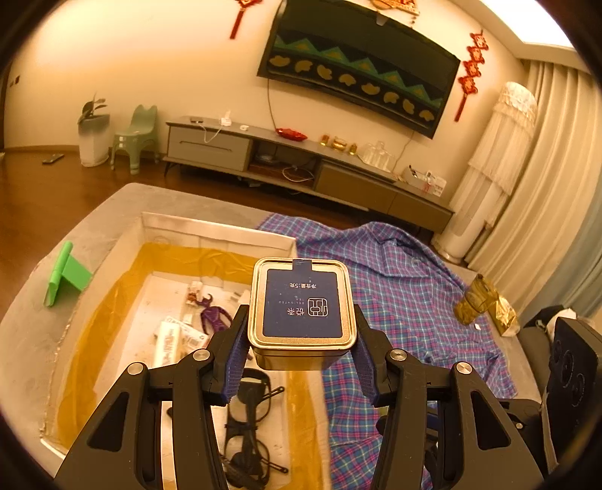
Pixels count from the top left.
Query: Let me know the depth of the surface at 483,142. Measure in feet. No need to be exact. Digits only.
Result: 4
Query: Tell me the distance from the viewpoint to the surface at 345,359. Measure in feet. No need to be exact. Digits only.
Result: 1
Query: How far is the surface at 275,186 from me, looking through this camera? Measure in feet. No need to be exact. Digits only.
Result: 6
Query: The surface at 197,212 and the surface at 353,190: which is further from the camera?
Result: surface at 353,190
Query: How much is the distance from the surface at 197,212 to the surface at 332,254? Measure in feet. No need to be exact. Digits only.
Result: 1
Query: Estimate, in the real 3D scene, the distance from the surface at 242,58 to the surface at 483,142. Measure in feet. No need to be exact. Digits only.
Result: 7
